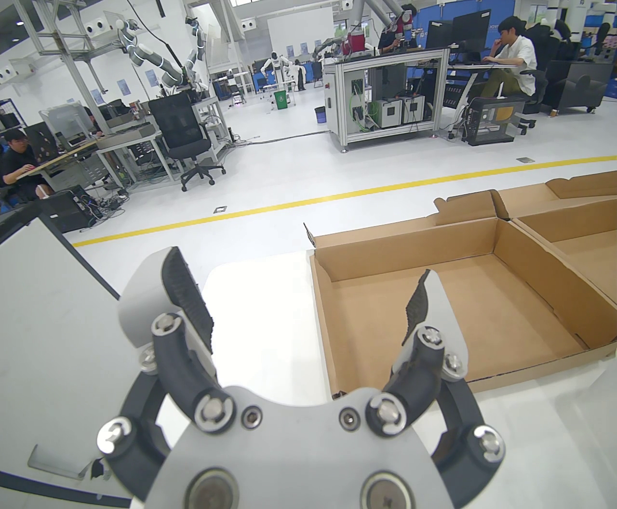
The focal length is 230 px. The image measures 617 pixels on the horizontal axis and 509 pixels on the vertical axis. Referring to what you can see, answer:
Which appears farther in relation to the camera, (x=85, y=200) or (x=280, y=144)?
(x=280, y=144)

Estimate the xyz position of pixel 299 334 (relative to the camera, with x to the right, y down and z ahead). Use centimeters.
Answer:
(-0.2, 11.7, 35.4)

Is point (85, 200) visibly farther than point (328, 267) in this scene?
Yes

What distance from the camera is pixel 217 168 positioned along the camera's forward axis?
3447 mm

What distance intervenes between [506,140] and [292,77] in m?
5.281

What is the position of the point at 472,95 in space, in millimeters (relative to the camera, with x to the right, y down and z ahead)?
(2048, -1941, 2572)

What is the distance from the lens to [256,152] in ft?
11.872

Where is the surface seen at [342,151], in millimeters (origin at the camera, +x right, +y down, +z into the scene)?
(545, -1402, 2985)

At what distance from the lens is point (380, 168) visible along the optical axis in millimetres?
2444

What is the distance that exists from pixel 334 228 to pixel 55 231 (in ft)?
5.171

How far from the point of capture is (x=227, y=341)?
0.362 metres

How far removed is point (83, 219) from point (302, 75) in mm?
5765

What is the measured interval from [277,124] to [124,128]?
8.627 ft

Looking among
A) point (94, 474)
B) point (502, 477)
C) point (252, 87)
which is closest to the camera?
point (502, 477)

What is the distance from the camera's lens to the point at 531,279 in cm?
31.8

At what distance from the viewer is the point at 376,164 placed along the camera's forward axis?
8.289 feet

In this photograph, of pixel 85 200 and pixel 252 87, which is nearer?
pixel 85 200

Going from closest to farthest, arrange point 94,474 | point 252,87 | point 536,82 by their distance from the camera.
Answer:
point 94,474
point 536,82
point 252,87

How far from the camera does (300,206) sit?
2.134 metres

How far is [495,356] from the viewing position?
0.865ft

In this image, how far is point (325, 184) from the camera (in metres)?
2.385

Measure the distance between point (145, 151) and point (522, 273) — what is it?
461.2cm

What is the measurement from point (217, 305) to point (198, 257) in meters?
1.534
